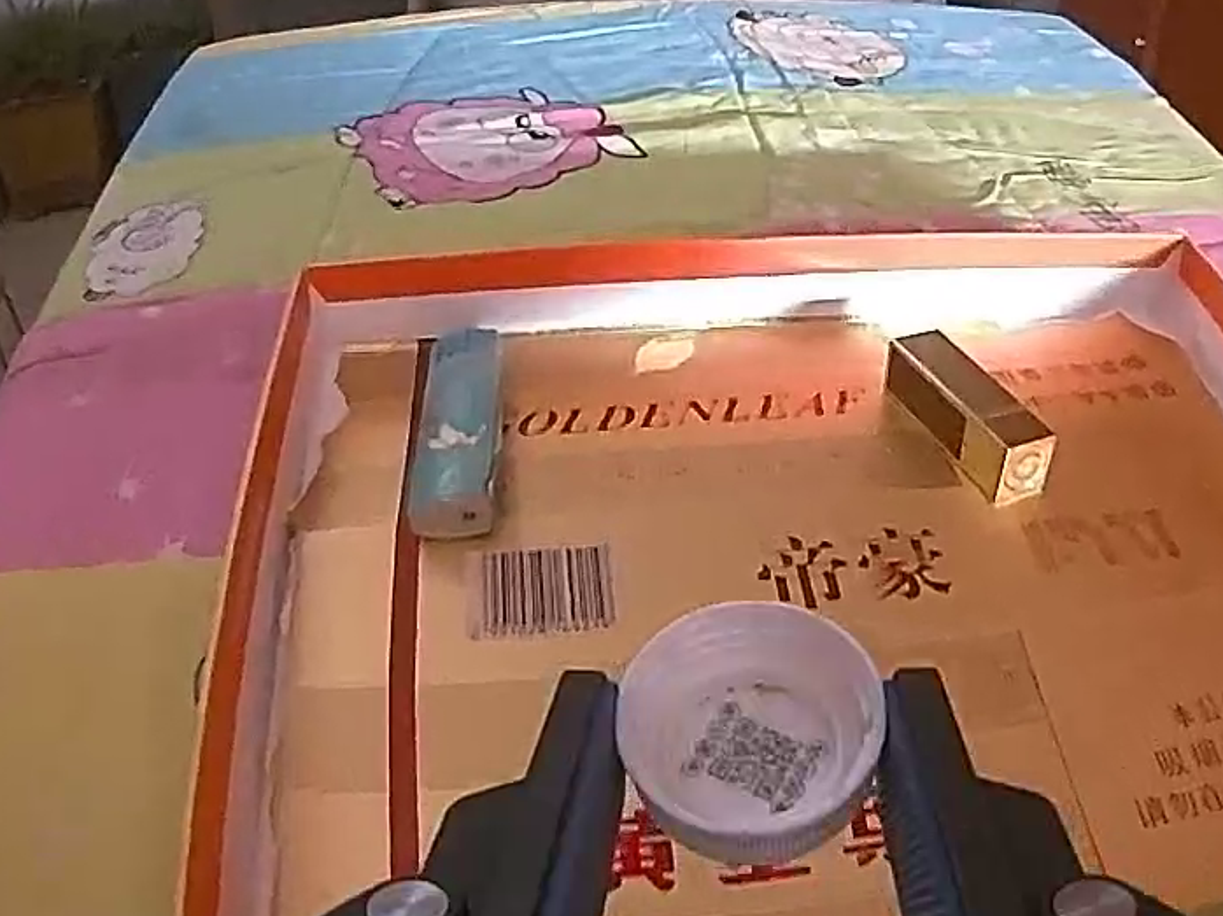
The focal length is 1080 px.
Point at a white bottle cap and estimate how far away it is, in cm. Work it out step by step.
Position in the image: (750, 713)
Edges: (750, 603), (750, 864)
Size in pixels = 864 − 603 = 261 px
Actual size ≈ 3.0 cm
Depth = focal length × actual size / size in pixels = 1080 × 3.0 / 261 = 12.4 cm
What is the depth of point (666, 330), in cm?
34.3
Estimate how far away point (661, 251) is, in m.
0.33
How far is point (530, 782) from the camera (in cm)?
9.9
